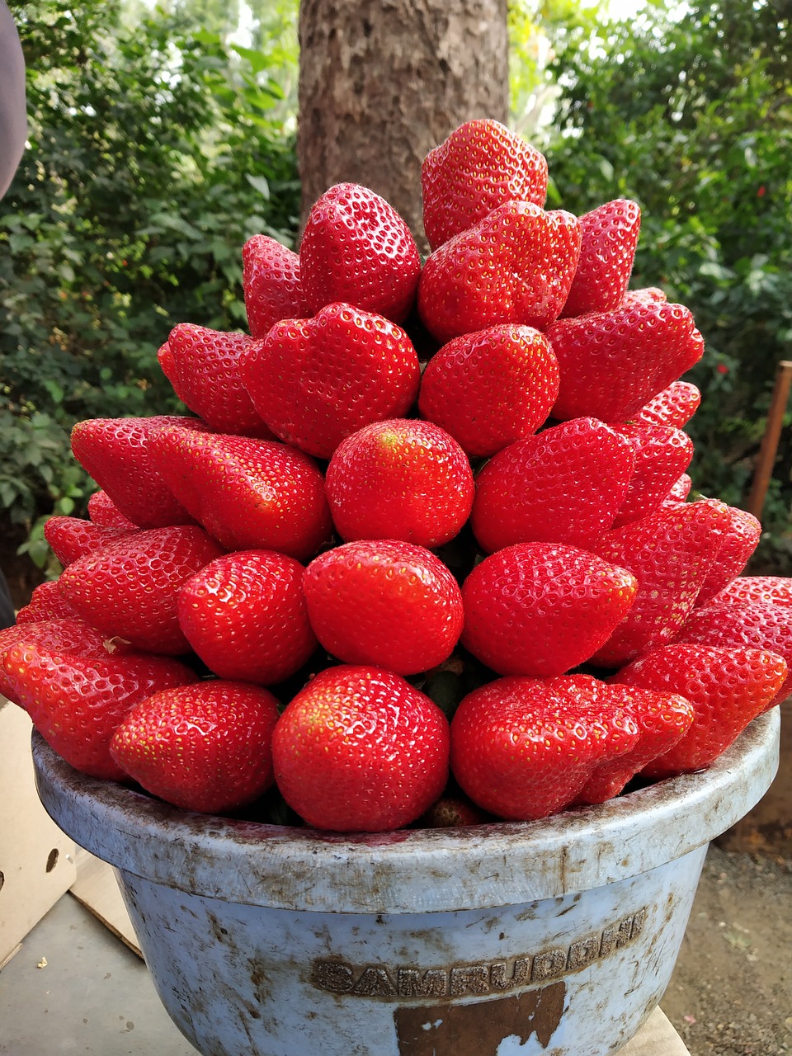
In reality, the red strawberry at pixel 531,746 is 4.1 centimeters wide.
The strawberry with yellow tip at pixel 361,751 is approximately 5.0 centimeters in width.
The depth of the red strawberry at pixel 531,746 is 31.3 centimeters.
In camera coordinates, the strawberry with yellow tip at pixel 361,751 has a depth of 31.1 centimeters.
